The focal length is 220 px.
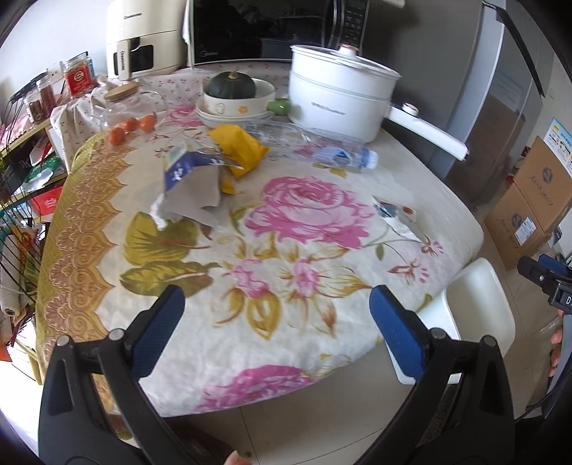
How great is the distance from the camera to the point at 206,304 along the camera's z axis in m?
0.20

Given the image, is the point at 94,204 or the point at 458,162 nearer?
the point at 94,204

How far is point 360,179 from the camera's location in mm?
346

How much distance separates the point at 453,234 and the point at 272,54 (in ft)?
1.84

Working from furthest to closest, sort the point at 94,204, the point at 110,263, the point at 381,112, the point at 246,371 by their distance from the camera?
the point at 381,112 → the point at 94,204 → the point at 110,263 → the point at 246,371

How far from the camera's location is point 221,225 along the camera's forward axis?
0.27 m

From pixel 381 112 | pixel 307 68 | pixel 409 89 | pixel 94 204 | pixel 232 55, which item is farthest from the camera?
pixel 409 89

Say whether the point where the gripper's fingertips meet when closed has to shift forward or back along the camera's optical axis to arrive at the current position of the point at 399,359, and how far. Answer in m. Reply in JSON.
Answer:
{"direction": "back", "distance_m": 0.063}

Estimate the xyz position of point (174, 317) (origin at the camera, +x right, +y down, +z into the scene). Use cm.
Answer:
(-5.0, 4.5, 9.3)

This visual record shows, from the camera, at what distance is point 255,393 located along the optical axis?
161 mm

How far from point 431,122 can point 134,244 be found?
0.73 metres

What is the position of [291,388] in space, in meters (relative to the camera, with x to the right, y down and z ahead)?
(0.015, 0.164, 0.176)

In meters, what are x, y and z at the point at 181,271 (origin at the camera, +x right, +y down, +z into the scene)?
(-0.104, 0.050, 0.219)

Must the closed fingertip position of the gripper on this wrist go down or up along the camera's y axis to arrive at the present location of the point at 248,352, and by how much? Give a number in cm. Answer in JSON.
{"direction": "down", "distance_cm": 8.1}

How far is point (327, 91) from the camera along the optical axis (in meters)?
0.33

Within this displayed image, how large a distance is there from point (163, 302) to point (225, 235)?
0.17 metres

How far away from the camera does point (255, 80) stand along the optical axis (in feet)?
1.39

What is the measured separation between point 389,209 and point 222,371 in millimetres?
289

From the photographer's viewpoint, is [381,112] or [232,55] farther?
[232,55]

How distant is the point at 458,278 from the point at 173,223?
49.8 cm

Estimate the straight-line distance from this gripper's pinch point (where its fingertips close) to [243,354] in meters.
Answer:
0.10

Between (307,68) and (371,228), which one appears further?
(307,68)

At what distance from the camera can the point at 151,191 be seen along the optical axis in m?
0.29

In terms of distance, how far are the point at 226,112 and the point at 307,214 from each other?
24.9cm

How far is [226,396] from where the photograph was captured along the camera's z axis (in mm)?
150

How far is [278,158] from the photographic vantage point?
1.178 feet

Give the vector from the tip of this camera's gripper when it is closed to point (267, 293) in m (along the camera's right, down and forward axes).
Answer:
(-0.008, 0.034, 0.084)
